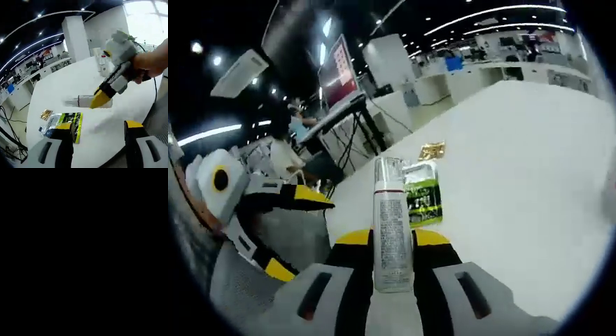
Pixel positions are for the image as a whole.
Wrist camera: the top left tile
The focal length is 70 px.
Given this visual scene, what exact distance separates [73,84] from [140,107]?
387 millimetres

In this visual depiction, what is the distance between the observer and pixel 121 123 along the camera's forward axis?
0.163m

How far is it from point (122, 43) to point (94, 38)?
11.452 ft

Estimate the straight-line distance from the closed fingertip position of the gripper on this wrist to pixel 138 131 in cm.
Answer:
7.6

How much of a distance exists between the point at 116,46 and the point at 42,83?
30.01 inches

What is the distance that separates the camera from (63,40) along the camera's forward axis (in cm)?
497.9

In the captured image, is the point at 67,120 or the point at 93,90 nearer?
the point at 67,120

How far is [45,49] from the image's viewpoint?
4.854 metres

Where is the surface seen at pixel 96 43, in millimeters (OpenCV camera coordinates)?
(508, -1849, 3011)

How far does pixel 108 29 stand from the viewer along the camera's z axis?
216.1 centimetres

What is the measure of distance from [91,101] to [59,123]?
160mm

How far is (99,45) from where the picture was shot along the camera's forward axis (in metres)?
2.951

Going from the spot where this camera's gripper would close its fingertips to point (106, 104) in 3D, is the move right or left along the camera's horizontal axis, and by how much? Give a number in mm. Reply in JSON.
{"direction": "right", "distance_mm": 36}

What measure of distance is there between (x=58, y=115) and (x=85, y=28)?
4.064 m

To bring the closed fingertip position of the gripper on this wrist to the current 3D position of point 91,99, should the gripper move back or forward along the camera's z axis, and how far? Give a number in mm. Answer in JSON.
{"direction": "forward", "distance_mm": 41}

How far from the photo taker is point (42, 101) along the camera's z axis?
0.396m

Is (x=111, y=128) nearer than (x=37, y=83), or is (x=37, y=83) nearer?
(x=111, y=128)

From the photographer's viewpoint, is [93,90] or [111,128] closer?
[111,128]

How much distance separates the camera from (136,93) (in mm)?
239

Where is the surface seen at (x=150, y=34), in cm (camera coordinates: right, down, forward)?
(176.9, -151.0, 110.7)

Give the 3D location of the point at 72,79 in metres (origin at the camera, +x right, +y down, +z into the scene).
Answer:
(-0.085, -0.029, 0.531)

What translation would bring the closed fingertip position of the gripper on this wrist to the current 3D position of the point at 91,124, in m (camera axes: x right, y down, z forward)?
(-0.002, 0.060, 0.076)

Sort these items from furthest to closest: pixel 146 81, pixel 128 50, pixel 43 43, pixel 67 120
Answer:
pixel 43 43, pixel 146 81, pixel 67 120, pixel 128 50

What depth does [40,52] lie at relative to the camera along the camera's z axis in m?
4.795

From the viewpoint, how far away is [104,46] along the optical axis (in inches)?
108.20

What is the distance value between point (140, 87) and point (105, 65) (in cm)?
23.3

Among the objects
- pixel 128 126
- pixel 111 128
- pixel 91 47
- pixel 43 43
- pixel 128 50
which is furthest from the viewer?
pixel 43 43
